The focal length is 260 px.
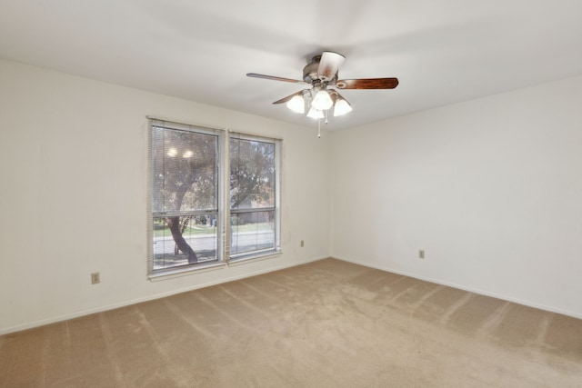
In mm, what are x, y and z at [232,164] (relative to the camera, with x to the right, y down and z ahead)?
(-845, -419, 3766)

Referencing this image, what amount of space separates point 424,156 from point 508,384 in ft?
9.08

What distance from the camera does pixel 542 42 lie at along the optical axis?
203 centimetres

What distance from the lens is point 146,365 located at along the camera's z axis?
191cm

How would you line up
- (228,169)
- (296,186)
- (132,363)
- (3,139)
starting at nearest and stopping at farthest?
(132,363), (3,139), (228,169), (296,186)

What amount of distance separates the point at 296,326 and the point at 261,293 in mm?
906

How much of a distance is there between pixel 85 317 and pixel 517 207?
188 inches

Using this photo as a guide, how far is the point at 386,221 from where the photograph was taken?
13.8 ft

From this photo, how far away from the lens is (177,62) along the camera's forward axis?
2.37m

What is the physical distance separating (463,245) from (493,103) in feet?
5.88

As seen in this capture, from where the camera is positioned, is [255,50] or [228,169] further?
[228,169]

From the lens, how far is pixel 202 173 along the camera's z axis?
11.4ft

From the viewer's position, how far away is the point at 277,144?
430 cm

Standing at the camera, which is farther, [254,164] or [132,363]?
[254,164]

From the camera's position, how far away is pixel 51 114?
2.51 metres

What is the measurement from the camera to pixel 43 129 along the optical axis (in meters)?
2.47

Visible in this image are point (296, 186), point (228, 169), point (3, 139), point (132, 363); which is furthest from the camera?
point (296, 186)

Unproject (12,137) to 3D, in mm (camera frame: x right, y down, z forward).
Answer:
(-2506, -507, 2350)

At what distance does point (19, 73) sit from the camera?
7.79 ft

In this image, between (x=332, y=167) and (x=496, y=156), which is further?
(x=332, y=167)

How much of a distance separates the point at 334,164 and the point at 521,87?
280 centimetres

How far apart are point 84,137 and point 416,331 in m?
3.74

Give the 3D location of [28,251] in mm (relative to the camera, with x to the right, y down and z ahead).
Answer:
(-2426, 530, 2416)
